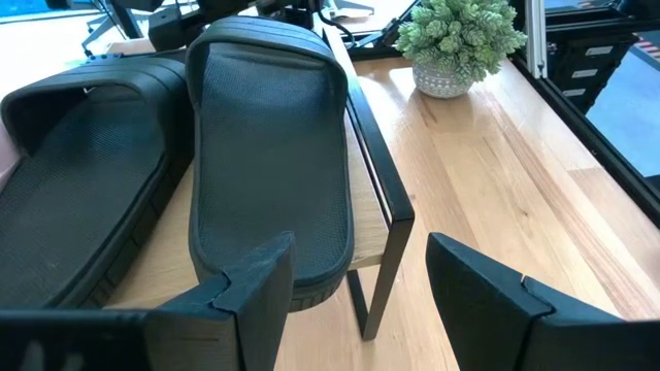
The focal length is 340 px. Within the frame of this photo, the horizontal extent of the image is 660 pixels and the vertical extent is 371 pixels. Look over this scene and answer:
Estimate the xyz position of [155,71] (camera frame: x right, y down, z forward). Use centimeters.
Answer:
(-10.7, -7.1, 19.9)

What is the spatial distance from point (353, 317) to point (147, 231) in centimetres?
19.0

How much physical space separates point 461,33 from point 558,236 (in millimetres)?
264

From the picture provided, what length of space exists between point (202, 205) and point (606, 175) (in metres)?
0.45

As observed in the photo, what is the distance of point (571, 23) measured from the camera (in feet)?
1.91

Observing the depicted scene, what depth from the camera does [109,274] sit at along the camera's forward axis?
157 mm

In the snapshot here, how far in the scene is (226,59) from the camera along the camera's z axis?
0.22m

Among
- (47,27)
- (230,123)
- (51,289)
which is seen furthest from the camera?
(47,27)

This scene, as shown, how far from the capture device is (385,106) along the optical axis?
1.614ft

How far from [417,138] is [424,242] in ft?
0.53

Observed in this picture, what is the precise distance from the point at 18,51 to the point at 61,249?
3.35 m

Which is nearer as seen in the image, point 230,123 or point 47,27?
point 230,123

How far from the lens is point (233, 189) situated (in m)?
0.16

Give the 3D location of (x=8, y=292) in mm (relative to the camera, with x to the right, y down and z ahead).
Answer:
(-139, 44, 142)

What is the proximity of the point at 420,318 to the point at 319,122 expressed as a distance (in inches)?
7.86

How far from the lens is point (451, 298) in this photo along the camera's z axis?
0.291 feet

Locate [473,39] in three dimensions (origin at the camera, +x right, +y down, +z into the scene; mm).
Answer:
(171, -182, 404)

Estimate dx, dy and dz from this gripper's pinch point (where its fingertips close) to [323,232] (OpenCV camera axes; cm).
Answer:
(-1.5, 0.1, 4.6)

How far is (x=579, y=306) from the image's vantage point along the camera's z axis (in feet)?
0.20

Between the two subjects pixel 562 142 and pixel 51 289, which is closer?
pixel 51 289

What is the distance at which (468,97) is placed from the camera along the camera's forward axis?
0.50 metres

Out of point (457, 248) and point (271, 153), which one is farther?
point (271, 153)

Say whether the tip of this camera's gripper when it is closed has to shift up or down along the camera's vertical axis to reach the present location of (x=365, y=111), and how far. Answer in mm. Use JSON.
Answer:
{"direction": "up", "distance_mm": 66}

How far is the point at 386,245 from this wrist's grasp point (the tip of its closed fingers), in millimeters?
63

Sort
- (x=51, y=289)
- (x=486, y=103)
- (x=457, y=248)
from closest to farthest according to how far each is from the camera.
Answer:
(x=457, y=248)
(x=51, y=289)
(x=486, y=103)

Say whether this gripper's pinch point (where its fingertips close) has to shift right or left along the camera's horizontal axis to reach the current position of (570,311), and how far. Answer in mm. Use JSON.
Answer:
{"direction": "right", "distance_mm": 33}

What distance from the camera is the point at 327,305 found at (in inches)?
12.04
